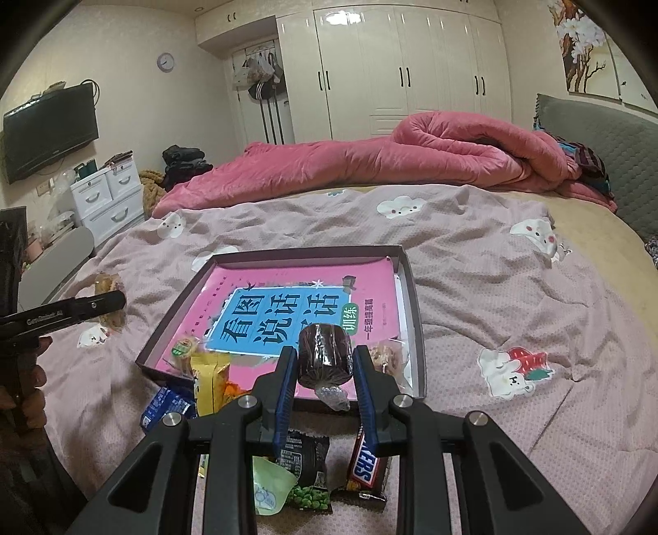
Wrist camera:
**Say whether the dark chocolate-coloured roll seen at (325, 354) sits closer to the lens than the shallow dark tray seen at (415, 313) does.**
Yes

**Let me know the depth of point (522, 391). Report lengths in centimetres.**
15.9 centimetres, roughly.

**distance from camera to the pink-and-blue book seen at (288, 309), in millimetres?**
Estimated at 304 millimetres.

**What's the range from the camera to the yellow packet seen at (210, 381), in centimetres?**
I'd estimate 17.2 centimetres.

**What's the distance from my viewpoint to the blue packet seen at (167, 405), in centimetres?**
Close to 18.8 centimetres.

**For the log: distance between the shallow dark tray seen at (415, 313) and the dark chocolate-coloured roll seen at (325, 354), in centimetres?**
It comes to 15.5 centimetres.

